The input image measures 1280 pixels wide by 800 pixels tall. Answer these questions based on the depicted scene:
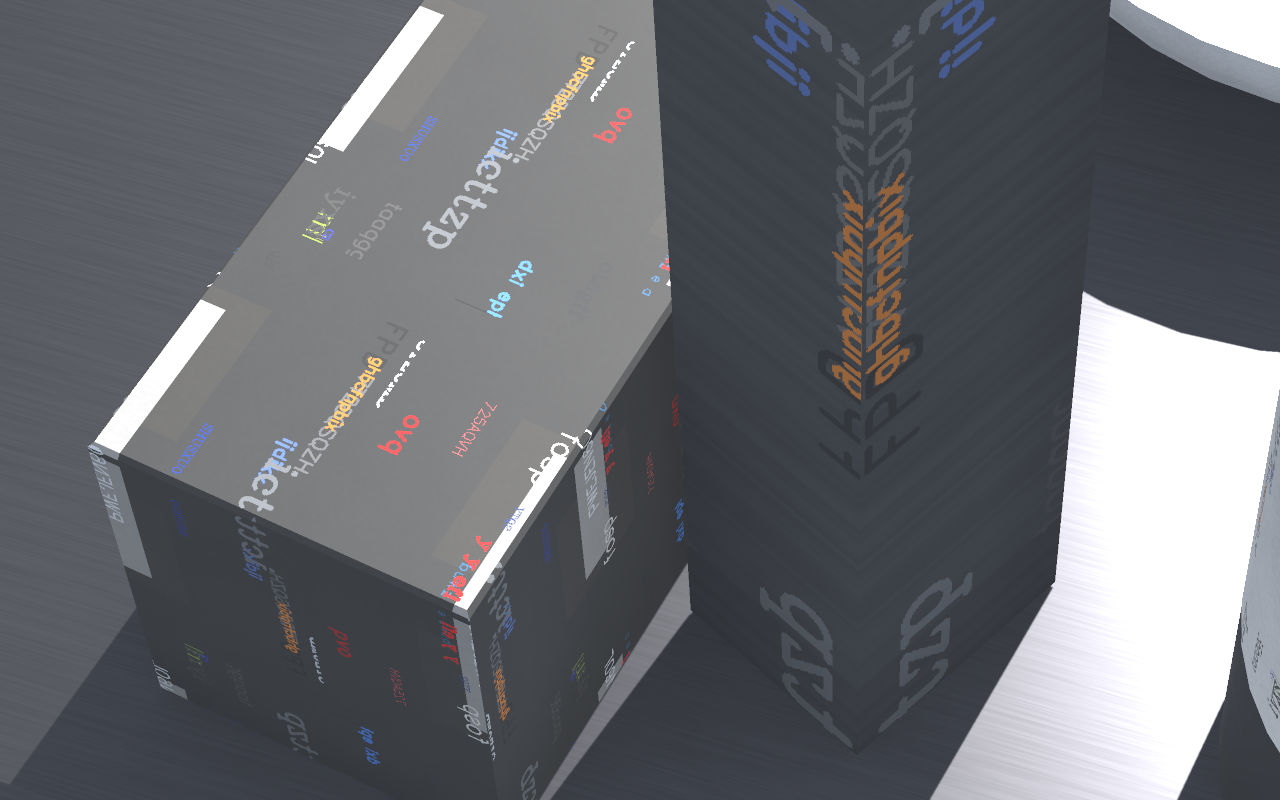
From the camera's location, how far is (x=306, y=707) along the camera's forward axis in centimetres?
56.2

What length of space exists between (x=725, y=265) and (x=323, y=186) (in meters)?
0.083

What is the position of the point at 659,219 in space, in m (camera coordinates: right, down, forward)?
(0.003, -0.027, 0.546)

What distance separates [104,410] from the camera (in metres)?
0.618

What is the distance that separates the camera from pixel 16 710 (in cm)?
58.5

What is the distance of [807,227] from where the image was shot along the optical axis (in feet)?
1.546

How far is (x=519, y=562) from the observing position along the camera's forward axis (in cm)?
51.8

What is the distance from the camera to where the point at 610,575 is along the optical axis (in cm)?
56.0

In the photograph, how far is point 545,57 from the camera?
565 millimetres

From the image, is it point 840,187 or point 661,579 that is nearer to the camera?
point 840,187

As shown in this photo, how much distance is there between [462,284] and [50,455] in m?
0.107

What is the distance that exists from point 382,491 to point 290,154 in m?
0.143

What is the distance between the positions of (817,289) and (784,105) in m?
0.034

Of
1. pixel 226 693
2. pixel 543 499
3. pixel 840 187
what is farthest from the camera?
pixel 226 693

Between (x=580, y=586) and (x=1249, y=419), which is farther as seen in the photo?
(x=1249, y=419)

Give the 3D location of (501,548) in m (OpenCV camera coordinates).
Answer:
(-0.020, 0.021, 0.514)

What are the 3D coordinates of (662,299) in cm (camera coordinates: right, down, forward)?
(0.3, -1.5, 53.8)

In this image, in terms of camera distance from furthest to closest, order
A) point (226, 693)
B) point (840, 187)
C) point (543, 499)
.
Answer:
point (226, 693)
point (543, 499)
point (840, 187)

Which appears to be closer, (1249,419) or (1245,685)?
(1245,685)

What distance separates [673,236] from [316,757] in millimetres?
120

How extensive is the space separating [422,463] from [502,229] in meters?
0.044

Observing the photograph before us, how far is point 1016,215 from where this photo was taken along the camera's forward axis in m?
0.491

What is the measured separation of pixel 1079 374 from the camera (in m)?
0.613
